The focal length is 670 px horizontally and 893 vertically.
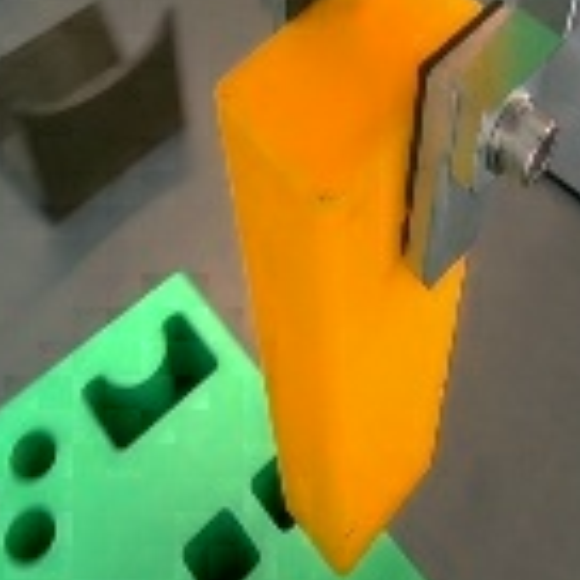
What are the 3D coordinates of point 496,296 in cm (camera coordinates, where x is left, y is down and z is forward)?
(-13.8, 0.3, 43.9)

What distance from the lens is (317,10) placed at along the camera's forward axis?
0.133 m

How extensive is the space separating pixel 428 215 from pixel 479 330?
1.039 feet

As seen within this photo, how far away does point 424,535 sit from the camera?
0.355m

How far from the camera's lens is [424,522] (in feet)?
1.178

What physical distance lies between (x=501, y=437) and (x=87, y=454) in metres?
0.229

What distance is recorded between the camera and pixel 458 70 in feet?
0.358

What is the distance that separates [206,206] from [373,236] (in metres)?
0.363

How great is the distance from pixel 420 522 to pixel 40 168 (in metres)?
0.292

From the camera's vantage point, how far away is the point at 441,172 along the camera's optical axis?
0.386 ft

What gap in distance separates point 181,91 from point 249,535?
0.948 ft

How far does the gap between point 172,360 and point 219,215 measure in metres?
0.119

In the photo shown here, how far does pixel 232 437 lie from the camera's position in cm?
33.0

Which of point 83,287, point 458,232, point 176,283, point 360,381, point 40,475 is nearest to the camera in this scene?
point 458,232

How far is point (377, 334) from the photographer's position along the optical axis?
150 millimetres

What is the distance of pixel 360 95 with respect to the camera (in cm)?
12.3

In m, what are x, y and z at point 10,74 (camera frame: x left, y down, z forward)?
(0.206, -0.119, 0.508)

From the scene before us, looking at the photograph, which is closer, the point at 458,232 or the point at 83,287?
the point at 458,232

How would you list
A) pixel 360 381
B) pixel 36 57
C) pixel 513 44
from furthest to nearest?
pixel 36 57 > pixel 360 381 > pixel 513 44

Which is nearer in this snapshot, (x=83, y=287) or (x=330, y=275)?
(x=330, y=275)

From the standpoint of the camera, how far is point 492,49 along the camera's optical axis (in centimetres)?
10.9

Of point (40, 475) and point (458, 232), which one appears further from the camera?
point (40, 475)

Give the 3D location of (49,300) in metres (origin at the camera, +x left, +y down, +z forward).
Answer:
(0.154, 0.005, 0.439)
